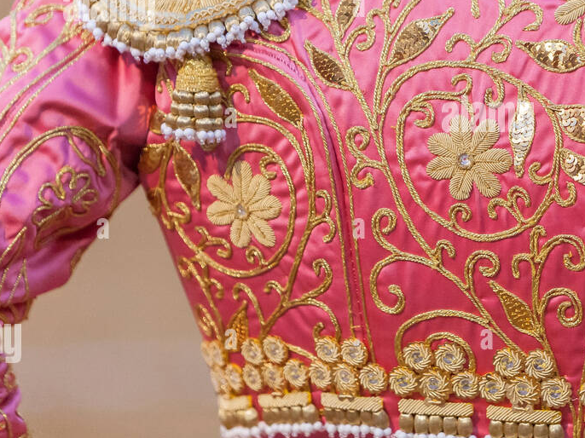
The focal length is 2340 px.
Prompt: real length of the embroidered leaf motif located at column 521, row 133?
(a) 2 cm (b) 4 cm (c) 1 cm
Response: b

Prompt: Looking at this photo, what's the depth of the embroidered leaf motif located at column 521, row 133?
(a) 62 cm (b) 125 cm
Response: b

